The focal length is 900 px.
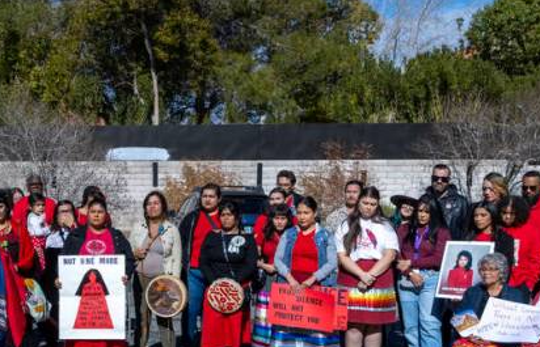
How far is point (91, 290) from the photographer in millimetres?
7923

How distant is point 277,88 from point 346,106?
7.76 ft

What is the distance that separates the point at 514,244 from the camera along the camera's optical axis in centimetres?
828

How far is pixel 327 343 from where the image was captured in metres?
8.20

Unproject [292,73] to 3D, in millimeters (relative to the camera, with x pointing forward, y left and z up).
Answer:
(29714, -711, 3246)

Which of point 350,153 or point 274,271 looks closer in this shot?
point 274,271

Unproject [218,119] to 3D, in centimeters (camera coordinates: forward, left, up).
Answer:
(3248, 189, 194)

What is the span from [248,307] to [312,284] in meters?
0.67

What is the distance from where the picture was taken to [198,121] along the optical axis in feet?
107

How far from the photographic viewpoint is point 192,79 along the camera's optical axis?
3063 centimetres

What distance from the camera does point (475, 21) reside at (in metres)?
39.2

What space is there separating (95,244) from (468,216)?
11.7 ft

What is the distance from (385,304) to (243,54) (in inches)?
916

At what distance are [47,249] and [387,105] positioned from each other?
21.0 metres

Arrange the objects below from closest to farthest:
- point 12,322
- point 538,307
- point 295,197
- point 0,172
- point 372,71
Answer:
point 12,322 < point 538,307 < point 295,197 < point 0,172 < point 372,71

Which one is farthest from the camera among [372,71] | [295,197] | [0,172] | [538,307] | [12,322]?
[372,71]

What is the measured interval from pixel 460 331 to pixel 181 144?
1886 cm

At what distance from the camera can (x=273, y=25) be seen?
30.0m

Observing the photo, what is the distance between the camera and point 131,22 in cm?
2917

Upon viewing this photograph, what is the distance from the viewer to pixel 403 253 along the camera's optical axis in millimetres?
8740

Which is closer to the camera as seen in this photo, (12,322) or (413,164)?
(12,322)

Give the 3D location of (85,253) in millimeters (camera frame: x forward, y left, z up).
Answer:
(8103, 1691, -735)

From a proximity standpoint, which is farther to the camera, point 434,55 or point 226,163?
point 434,55
